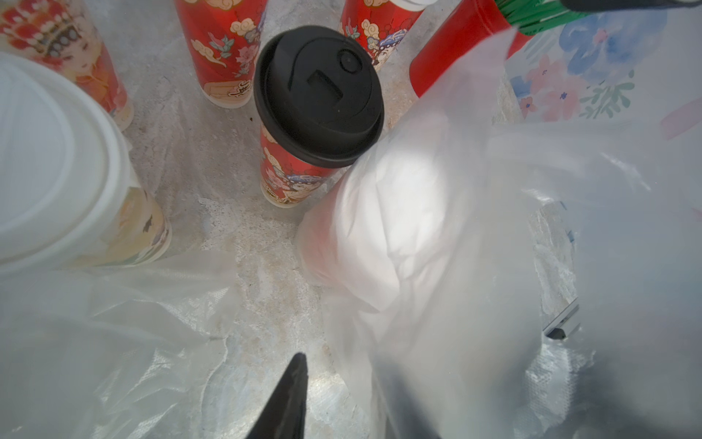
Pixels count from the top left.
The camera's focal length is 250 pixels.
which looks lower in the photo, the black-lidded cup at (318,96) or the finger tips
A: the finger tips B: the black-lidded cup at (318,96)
A

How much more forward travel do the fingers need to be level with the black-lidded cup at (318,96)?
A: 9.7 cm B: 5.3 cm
A

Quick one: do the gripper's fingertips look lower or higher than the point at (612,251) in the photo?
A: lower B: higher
A

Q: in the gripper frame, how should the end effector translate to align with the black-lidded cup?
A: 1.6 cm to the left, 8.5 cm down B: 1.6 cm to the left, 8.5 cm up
B

